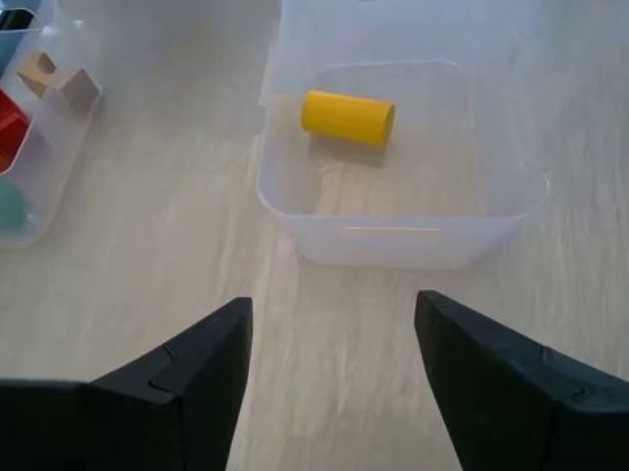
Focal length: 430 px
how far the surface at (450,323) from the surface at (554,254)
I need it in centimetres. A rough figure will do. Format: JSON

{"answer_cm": 22}

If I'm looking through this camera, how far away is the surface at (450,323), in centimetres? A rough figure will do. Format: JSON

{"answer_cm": 9}

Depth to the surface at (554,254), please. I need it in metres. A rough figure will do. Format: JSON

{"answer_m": 0.27}

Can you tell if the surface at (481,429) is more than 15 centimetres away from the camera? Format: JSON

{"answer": false}

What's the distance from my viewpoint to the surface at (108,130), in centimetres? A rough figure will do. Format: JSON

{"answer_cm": 35}

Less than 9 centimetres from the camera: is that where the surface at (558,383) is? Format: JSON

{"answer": true}

